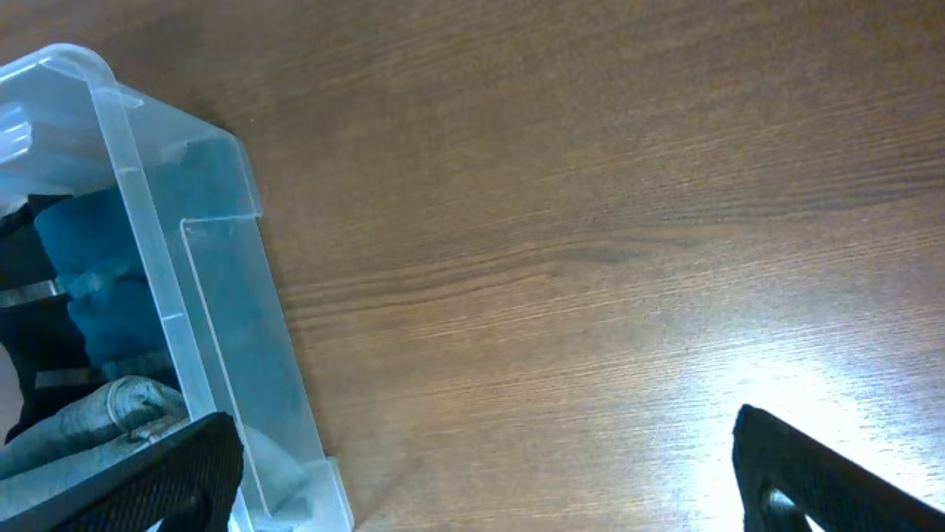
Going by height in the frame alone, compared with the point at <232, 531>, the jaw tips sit higher.
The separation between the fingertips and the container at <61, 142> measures 0.37 m.
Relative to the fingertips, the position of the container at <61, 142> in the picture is higher.
